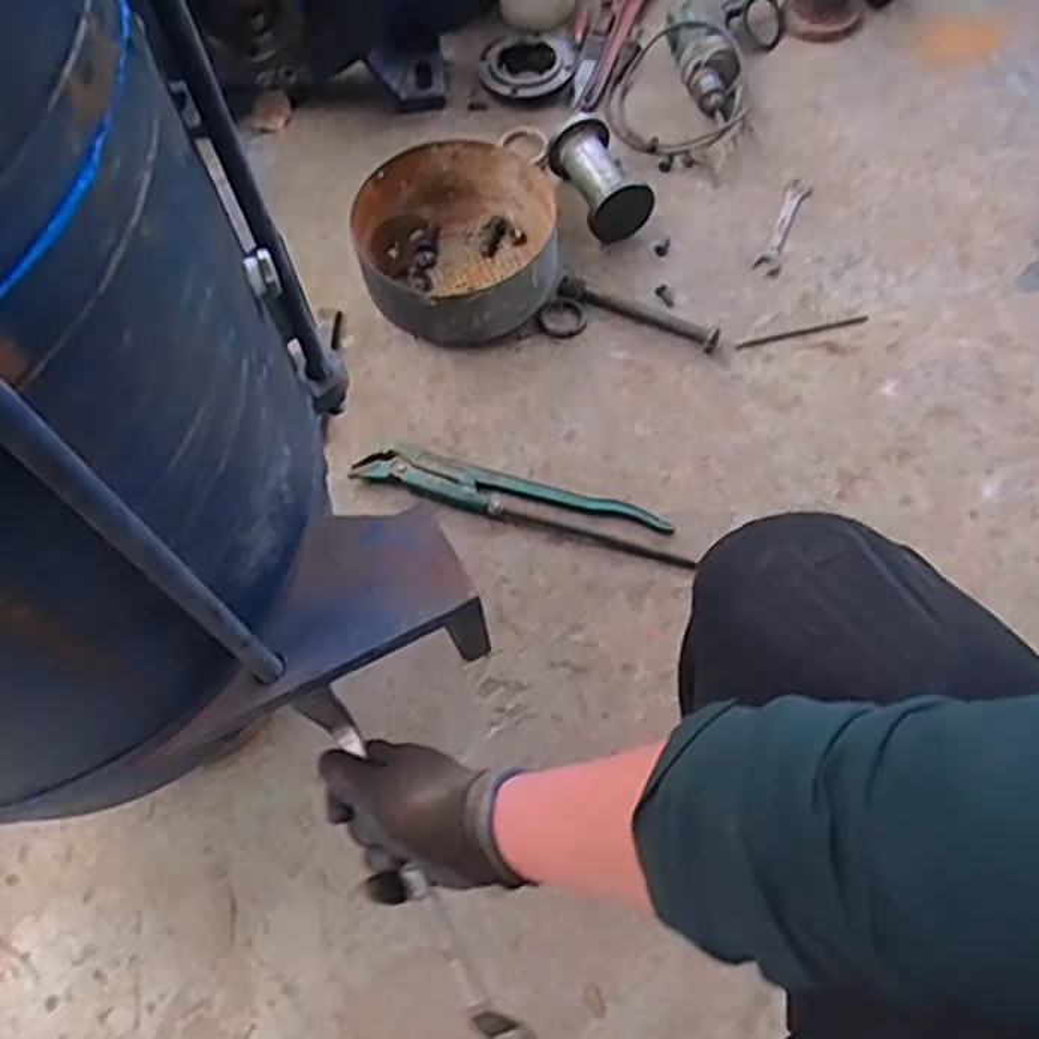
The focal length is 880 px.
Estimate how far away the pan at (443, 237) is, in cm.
112.7
